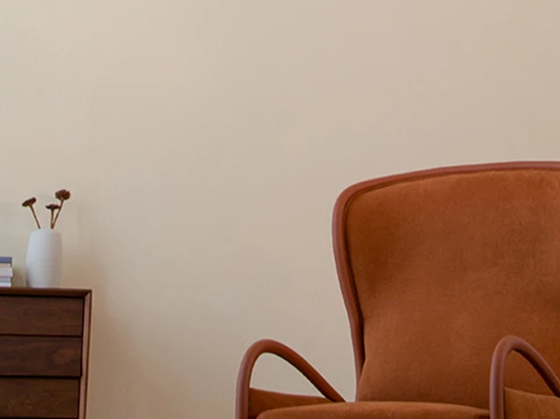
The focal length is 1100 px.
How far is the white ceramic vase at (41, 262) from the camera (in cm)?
374.2
